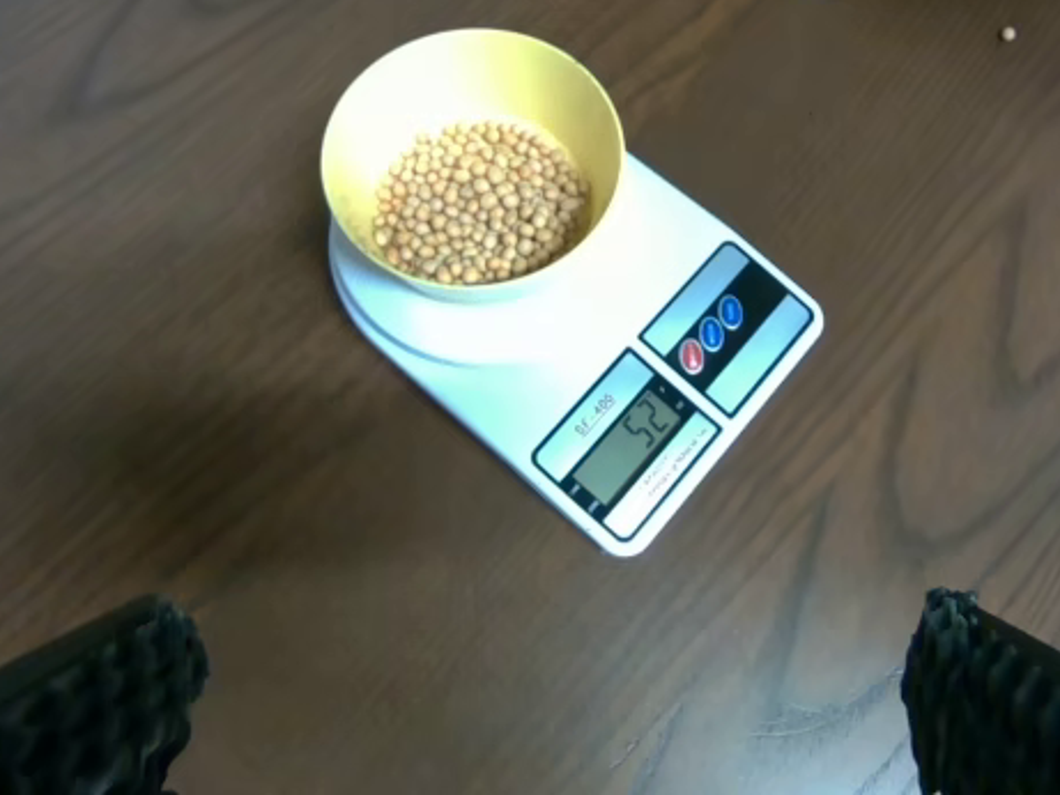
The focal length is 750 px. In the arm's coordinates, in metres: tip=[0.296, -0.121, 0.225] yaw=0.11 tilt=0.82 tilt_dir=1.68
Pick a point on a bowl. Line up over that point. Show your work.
Bowl: at (474, 72)
Spot straight below the gripper: (557, 659)
Offset right in the image: about -0.037 m
Offset up in the image: about 0.237 m
Image right, in the arm's axes = (cos(yaw), sin(yaw)) = (cos(0.11), sin(0.11)) = (0.994, 0.110)
Image up, in the arm's axes = (-sin(yaw), cos(yaw)) = (-0.110, 0.994)
Move = offset right * image right + offset up * image up = -0.037 * (0.994, 0.110) + 0.237 * (-0.110, 0.994) = (-0.063, 0.232) m
Target = tip + move = (0.296, -0.121) + (-0.063, 0.232) = (0.233, 0.111) m
Length of the move = sqrt((-0.063)^2 + 0.232^2) = 0.240 m
Lined up before the move (within 0.02 m)? 0.240 >= 0.02, so no
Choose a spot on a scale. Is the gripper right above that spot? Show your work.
Scale: at (608, 377)
Spot straight below the gripper: (557, 659)
Offset right in the image: about 0.022 m
Offset up in the image: about 0.115 m
Image right, in the arm's axes = (cos(yaw), sin(yaw)) = (cos(0.11), sin(0.11)) = (0.994, 0.110)
Image up, in the arm's axes = (-sin(yaw), cos(yaw)) = (-0.110, 0.994)
Move = offset right * image right + offset up * image up = 0.022 * (0.994, 0.110) + 0.115 * (-0.110, 0.994) = (0.009, 0.117) m
Target = tip + move = (0.296, -0.121) + (0.009, 0.117) = (0.305, -0.004) m
Length of the move = sqrt(0.009^2 + 0.117^2) = 0.117 m
Lined up (within 0.02 m)? 0.117 >= 0.02, so no
